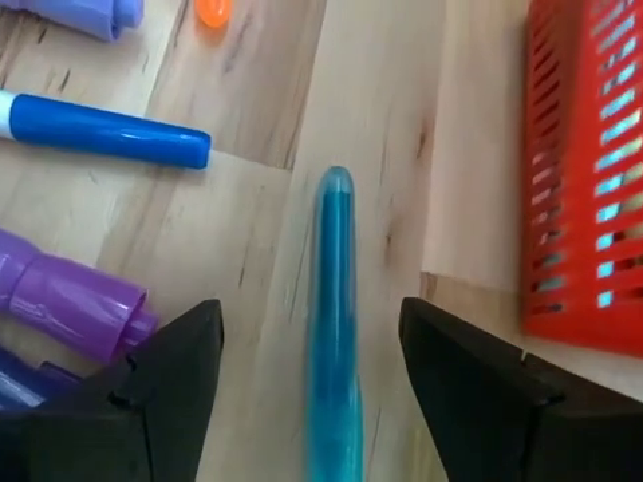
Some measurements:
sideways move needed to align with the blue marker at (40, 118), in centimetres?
Compared with the fingertips, the blue marker at (40, 118) sits off to the side by 6.2 centimetres to the left.

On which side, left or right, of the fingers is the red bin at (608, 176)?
Relative to the end effector, the red bin at (608, 176) falls on the right.

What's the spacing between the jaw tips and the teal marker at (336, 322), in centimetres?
The Euclidean distance from the gripper fingertips to the teal marker at (336, 322) is 1.0 centimetres.

